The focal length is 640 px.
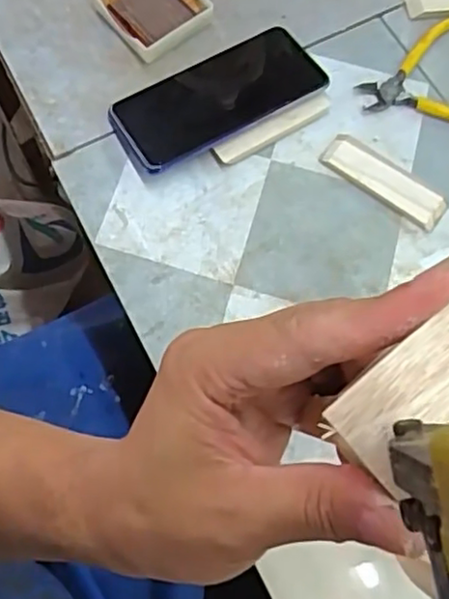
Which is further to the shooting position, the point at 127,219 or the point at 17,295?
the point at 17,295

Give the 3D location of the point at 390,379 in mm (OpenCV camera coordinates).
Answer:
(46, 21, 185)

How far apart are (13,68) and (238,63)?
0.182 meters

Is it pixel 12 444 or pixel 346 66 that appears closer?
pixel 12 444

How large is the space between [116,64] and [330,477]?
1.326ft

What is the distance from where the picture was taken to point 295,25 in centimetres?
51.7

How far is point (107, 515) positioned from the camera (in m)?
0.241

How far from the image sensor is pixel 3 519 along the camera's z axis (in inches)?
10.65

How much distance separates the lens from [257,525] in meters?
0.207

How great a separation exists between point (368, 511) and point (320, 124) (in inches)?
14.60

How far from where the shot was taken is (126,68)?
0.498 metres

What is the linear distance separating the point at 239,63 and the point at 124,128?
0.352ft

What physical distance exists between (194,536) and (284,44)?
40.8cm

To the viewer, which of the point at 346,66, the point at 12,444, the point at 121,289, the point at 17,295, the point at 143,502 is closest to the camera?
the point at 143,502

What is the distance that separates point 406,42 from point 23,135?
0.633 meters

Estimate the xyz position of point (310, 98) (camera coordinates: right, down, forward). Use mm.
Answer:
(66, -158, 493)

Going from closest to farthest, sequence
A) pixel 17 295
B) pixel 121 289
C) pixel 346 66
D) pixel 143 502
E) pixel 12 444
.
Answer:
pixel 143 502, pixel 12 444, pixel 121 289, pixel 346 66, pixel 17 295

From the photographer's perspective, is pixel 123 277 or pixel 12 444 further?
pixel 123 277

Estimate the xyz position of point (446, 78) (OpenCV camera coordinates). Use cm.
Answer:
(18.1, -18.4, 52.6)

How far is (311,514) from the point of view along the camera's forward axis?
0.197 m

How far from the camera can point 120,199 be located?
1.549 feet

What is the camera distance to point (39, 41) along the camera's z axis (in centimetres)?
50.0

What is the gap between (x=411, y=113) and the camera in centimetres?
50.4
